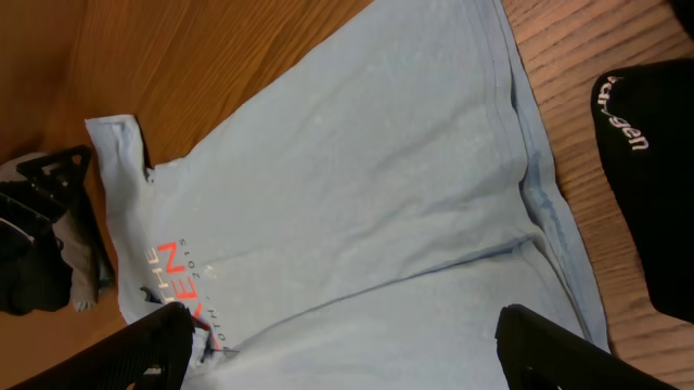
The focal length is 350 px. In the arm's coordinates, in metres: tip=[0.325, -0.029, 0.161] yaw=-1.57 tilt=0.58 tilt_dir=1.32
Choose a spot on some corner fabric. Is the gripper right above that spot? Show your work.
Corner fabric: at (358, 220)
Going straight down, the gripper lands at: (483, 185)
Gap right in the image ≈ -0.095 m
Gap up in the image ≈ -0.046 m
Image right, in the arm's axes = (cos(yaw), sin(yaw)) = (cos(-1.57), sin(-1.57)) = (0.001, -1.000)
Image up, in the arm's axes = (-sin(yaw), cos(yaw)) = (1.000, 0.001)
Move = gap right * image right + gap up * image up = -0.095 * (0.001, -1.000) + (-0.046) * (1.000, 0.001) = (-0.046, 0.095) m
New position = tip + move = (0.325, -0.029) + (-0.046, 0.095) = (0.279, 0.066) m
Length of the move = sqrt((-0.046)^2 + 0.095^2) = 0.106 m
Lined up (within 0.02 m)? 0.106 >= 0.02, so no
